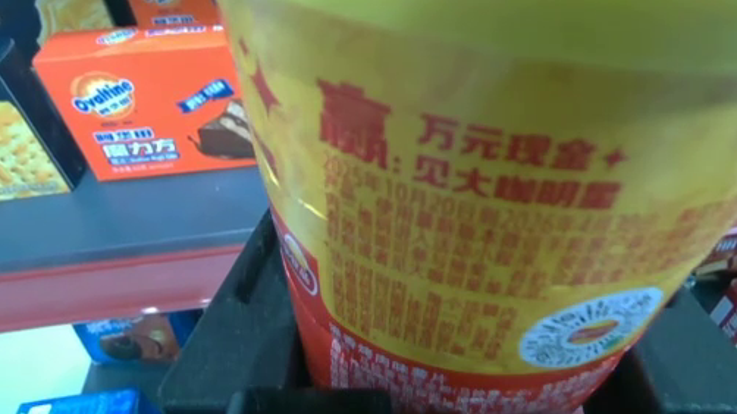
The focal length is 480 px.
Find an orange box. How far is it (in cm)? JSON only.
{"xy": [143, 88], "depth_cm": 30.4}
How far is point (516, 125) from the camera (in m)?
0.041
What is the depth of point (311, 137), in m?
0.049
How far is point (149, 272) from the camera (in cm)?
30.8
